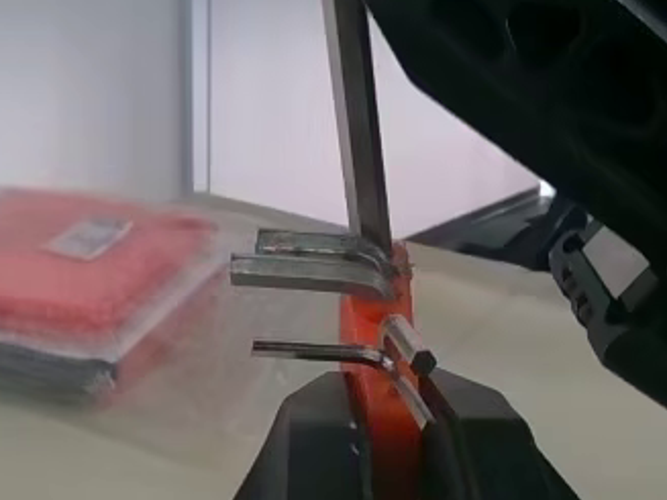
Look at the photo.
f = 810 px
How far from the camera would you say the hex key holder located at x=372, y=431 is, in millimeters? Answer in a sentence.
The estimated depth of the hex key holder located at x=372, y=431 from the camera is 81 millimeters.
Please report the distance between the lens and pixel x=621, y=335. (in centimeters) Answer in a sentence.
From the viewpoint of this photo, pixel x=621, y=335 is 11.8 centimeters away.
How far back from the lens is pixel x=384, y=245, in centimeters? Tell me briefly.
Pixel x=384, y=245 has a depth from the camera of 10.3 centimeters.
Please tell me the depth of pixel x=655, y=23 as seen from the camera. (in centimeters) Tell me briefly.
The range from the camera to pixel x=655, y=23 is 8.4 centimeters.
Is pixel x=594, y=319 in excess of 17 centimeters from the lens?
nope
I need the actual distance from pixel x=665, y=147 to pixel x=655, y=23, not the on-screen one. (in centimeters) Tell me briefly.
The distance of pixel x=665, y=147 from pixel x=655, y=23 is about 1.5 centimeters.
